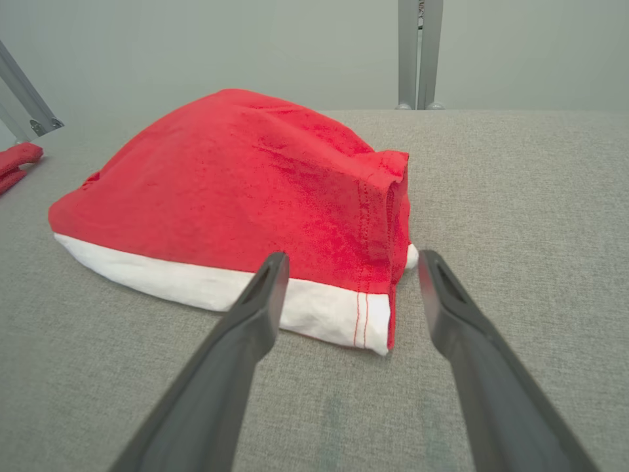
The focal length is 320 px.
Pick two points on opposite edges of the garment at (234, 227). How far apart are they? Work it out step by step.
Actual size ≈ 16.2 cm
Endpoints: (213, 309), (269, 97)
Apparent size = √((269 − 213)² + (309 − 97)²) = 219 px
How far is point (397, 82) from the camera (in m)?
0.661
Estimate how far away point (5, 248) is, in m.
0.292
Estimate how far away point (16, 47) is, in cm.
75.4
